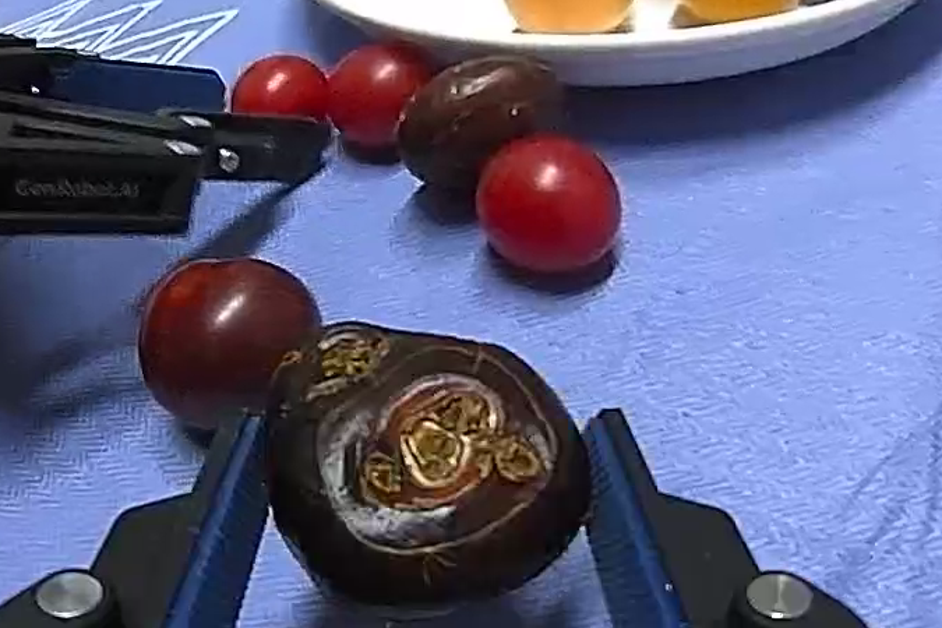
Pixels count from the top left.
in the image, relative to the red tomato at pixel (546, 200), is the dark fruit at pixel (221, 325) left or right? Left.
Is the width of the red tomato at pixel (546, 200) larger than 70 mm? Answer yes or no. No.
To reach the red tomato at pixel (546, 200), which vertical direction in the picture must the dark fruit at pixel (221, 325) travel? Up.
